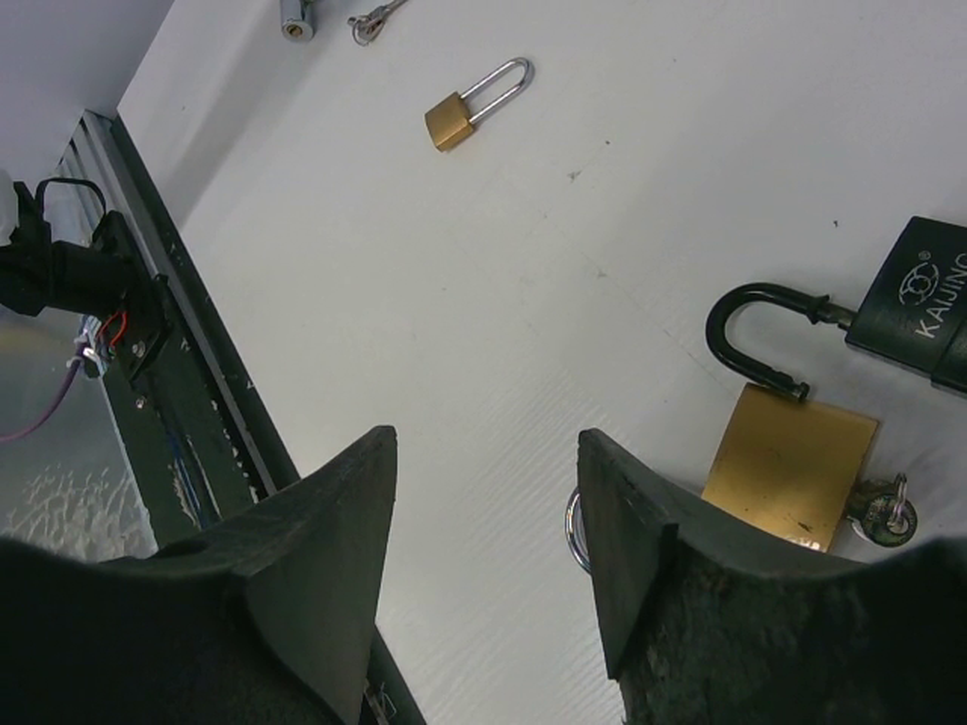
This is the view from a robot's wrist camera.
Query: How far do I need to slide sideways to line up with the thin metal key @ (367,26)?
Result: For the thin metal key @ (367,26): 3.5in left.
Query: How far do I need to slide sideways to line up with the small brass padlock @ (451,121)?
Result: For the small brass padlock @ (451,121): 0.9in left.
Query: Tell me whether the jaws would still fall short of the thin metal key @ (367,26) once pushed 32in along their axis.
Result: No.
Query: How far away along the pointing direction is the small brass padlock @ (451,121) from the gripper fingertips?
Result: The small brass padlock @ (451,121) is 10.6in ahead.
